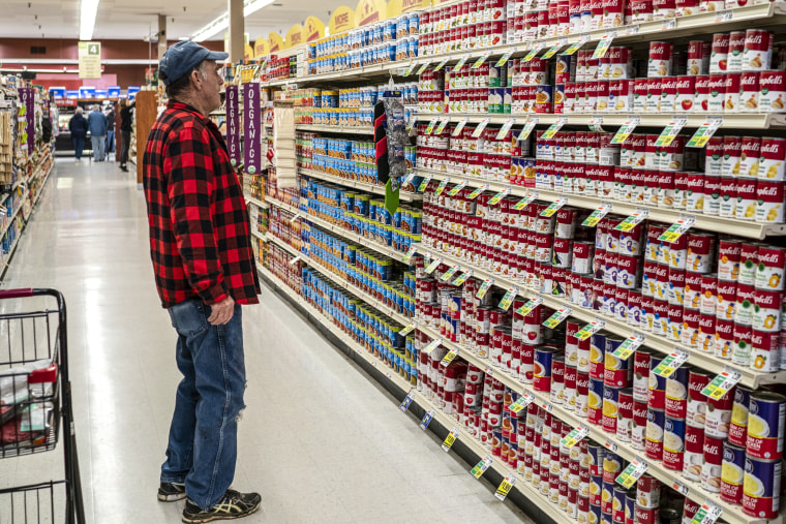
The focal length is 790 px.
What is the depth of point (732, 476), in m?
2.30
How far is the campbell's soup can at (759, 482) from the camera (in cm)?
221.9
